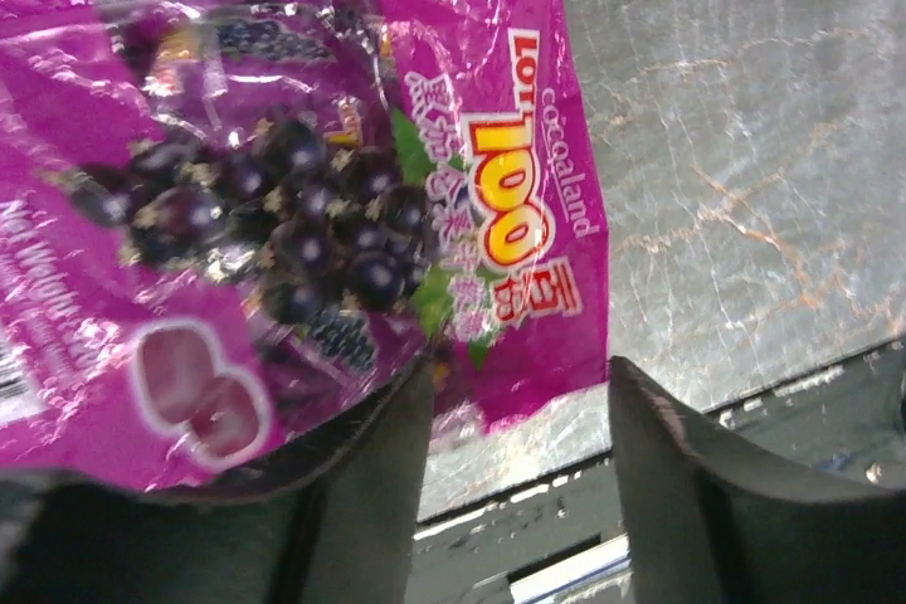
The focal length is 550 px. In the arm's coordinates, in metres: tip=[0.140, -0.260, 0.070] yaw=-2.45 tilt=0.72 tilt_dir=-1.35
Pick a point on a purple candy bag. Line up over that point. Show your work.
Purple candy bag: at (291, 204)
Where the gripper would land: (506, 361)
Error right in the image ≈ -0.053 m
Error up in the image ≈ 0.046 m
Image right, in the arm's axes = (cos(yaw), sin(yaw)) = (cos(-2.45), sin(-2.45)) = (-0.770, -0.638)
Image up, in the arm's axes = (-sin(yaw), cos(yaw)) = (0.638, -0.770)
Move = error right × image right + error up × image up = -0.053 × (-0.770, -0.638) + 0.046 × (0.638, -0.770) = (0.070, -0.002) m
Goal = tip + move = (0.140, -0.260) + (0.070, -0.002) = (0.210, -0.262) m
Distance to move = √(0.070² + (-0.002)²) = 0.070 m
Already lined up (within 0.02 m)? 0.070 ≥ 0.02, so no
